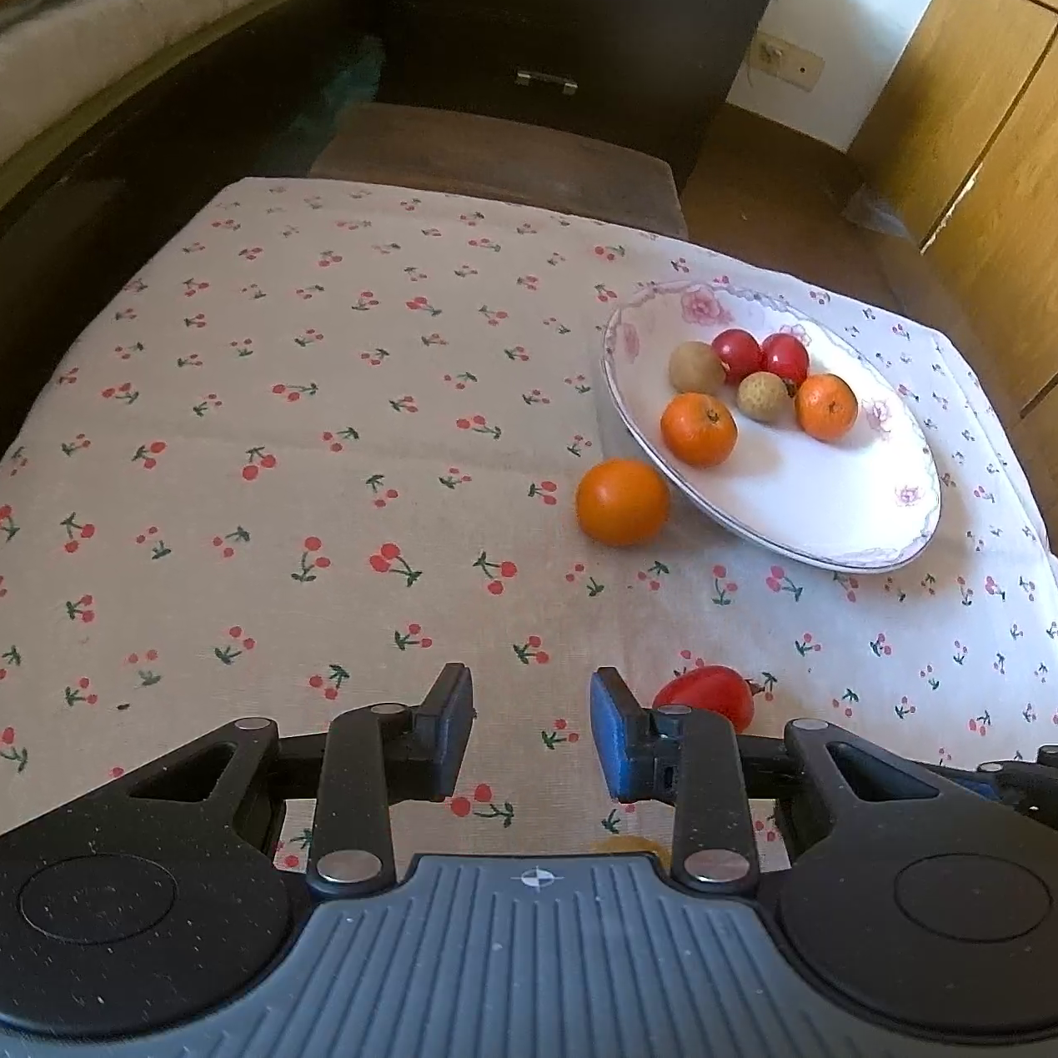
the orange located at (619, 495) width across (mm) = 36
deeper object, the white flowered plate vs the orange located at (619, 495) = white flowered plate
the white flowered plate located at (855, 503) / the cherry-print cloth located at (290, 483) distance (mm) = 261
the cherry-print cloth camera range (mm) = 224
